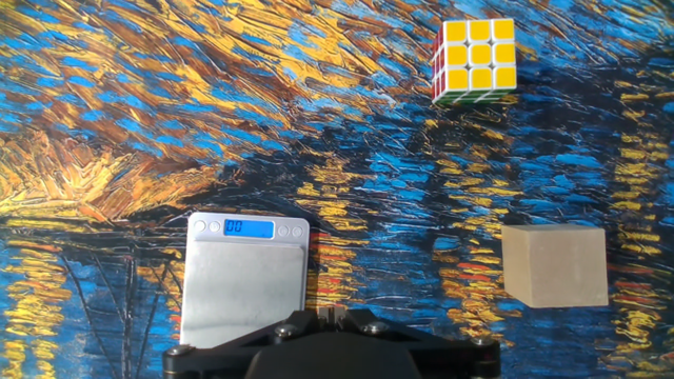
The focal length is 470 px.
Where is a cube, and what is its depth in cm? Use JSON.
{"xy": [474, 43], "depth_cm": 37.1}
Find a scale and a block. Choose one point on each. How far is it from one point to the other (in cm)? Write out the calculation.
Scale: at (244, 290), depth ≈ 40.7 cm
Block: at (555, 275), depth ≈ 36.0 cm
Offset in the image plane ≈ 24.5 cm
Depth offset = 40.7 - 36.0 = 4.7 cm
Total distance = √(offset in the image plane² + depth offset²) = √(24.5² + 4.7²) = 24.9 cm
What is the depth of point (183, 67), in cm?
42.6
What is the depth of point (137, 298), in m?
0.422
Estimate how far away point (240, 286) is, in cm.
40.7
